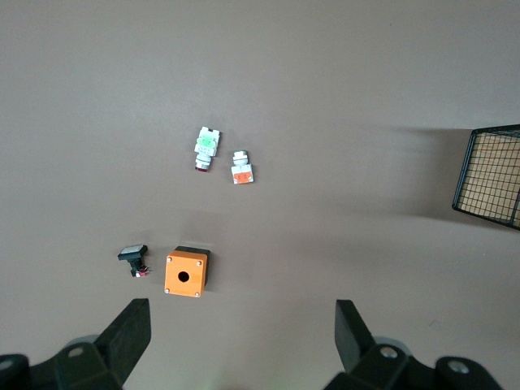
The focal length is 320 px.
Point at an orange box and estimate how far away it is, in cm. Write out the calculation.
Location: (187, 263)
Opposite edges: (166, 269), (206, 273)
Apparent span = √((206 - 166)² + (273 - 269)²) = 40 px
Actual span ≈ 7.7 cm
Depth = focal length × actual span / apparent span = 320 × 7.7 / 40 = 61.6 cm
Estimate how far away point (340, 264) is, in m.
0.648
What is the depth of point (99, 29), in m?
0.599
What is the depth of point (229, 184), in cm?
63.4
